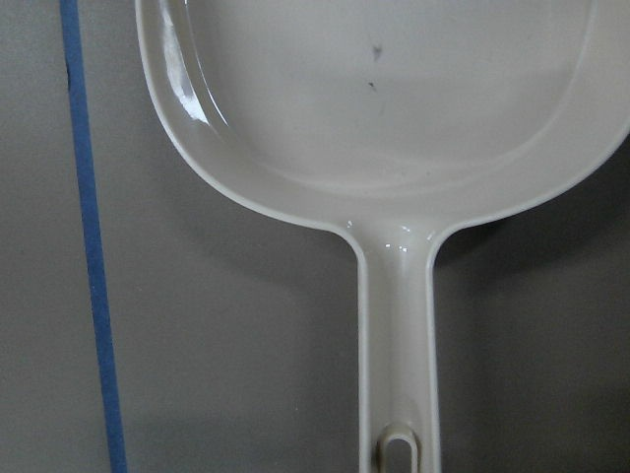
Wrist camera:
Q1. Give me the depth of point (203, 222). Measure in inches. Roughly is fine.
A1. 10 in from the camera.

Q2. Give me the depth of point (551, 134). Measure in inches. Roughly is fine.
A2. 9 in from the camera.

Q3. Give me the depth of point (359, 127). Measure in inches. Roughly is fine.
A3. 9 in from the camera.

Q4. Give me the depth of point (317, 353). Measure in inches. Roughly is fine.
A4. 10 in from the camera.

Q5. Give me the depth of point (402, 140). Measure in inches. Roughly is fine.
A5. 9 in from the camera.

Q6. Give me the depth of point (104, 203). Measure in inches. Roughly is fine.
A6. 10 in from the camera.

